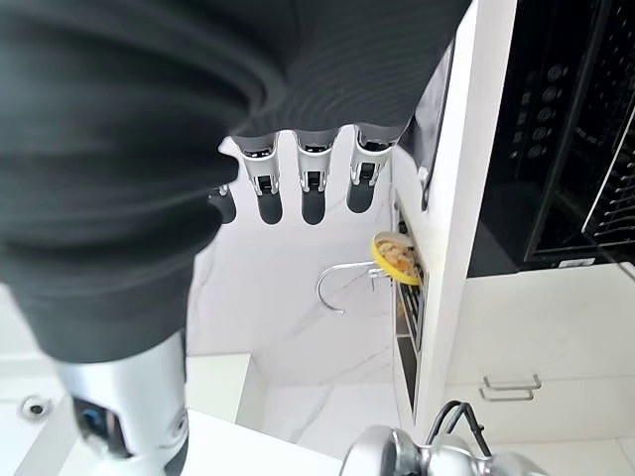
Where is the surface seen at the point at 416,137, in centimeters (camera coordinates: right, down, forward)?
(23.4, -23.8, 64.2)

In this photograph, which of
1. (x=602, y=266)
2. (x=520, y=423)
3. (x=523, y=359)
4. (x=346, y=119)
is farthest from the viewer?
(x=520, y=423)

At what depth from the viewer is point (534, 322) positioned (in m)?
0.690

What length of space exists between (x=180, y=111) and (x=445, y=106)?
52.8cm

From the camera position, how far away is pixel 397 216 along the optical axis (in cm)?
97.0

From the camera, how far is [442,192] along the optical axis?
52.2 centimetres

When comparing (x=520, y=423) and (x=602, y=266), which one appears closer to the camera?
(x=602, y=266)

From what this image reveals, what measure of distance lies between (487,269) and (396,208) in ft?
1.407

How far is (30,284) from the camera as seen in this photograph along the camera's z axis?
1.66 inches

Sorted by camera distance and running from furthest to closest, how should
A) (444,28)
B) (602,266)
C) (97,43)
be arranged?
1. (602,266)
2. (444,28)
3. (97,43)

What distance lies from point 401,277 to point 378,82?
0.711m

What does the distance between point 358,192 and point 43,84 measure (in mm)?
151

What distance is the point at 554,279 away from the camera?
60.5 cm

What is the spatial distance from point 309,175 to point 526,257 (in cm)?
58.0

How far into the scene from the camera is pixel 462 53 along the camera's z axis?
39.9cm

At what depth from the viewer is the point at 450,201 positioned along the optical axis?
1.575 ft

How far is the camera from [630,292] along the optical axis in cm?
61.0

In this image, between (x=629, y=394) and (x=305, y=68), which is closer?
(x=305, y=68)

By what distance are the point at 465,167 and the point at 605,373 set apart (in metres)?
0.785

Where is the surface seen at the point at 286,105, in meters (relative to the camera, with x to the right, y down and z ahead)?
(-0.004, -0.036, 0.077)

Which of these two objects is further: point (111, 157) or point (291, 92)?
point (291, 92)

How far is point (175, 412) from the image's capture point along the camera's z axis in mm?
68

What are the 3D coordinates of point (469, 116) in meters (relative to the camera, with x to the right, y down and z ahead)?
(0.212, -0.174, 0.397)
